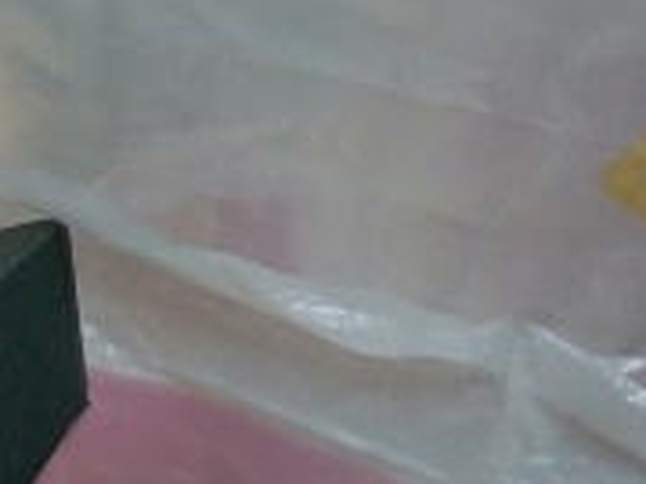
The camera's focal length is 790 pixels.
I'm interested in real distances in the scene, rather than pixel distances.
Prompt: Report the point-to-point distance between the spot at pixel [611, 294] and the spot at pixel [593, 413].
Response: 0.021 m

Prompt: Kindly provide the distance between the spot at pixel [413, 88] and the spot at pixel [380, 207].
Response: 0.017 m

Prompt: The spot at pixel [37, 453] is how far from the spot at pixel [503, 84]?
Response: 0.067 m

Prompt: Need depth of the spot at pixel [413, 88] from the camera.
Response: 0.095 m

